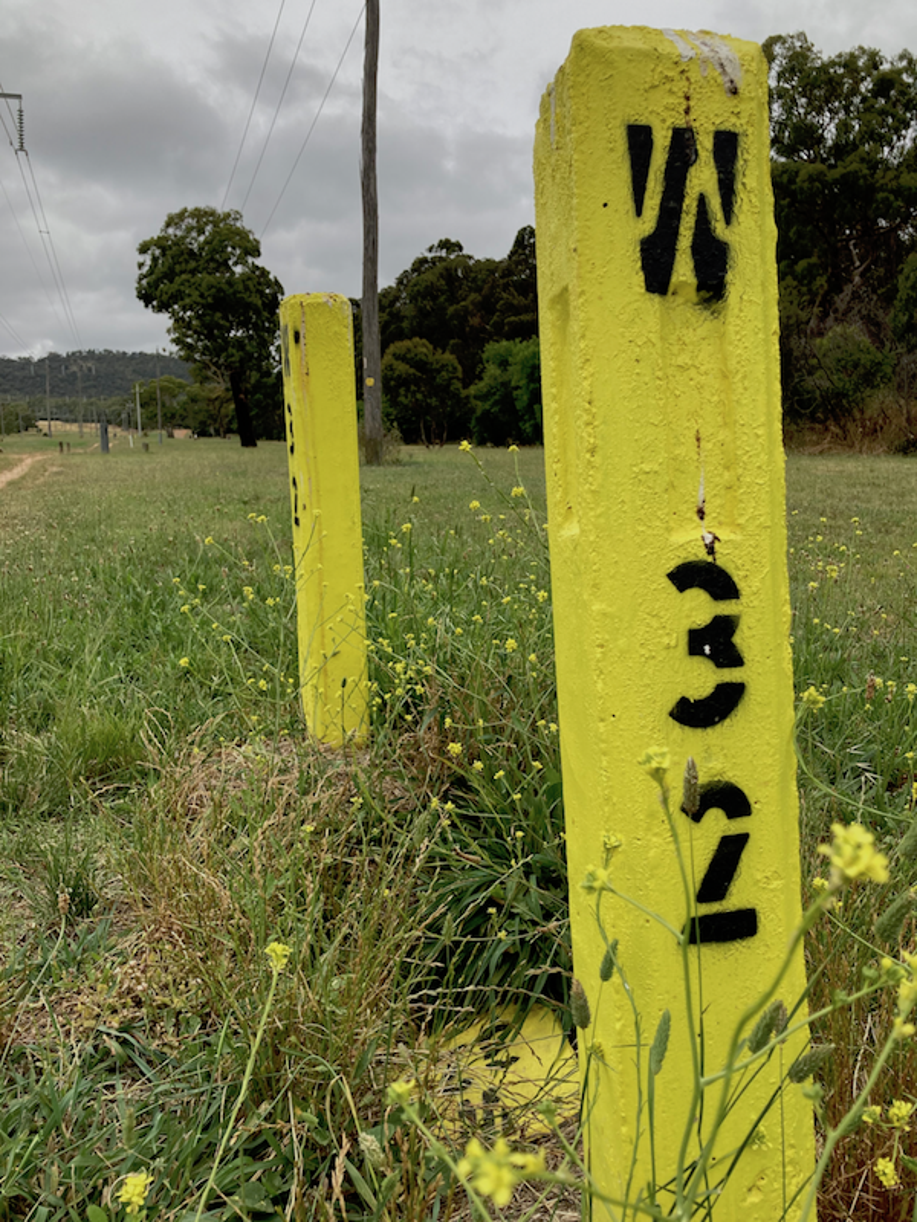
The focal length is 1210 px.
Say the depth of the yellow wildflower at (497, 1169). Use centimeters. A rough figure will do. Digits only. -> 34
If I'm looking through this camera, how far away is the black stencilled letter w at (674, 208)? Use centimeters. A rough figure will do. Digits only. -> 56
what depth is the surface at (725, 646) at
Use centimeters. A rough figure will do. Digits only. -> 57
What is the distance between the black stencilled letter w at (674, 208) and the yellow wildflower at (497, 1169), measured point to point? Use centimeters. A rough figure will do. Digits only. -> 41
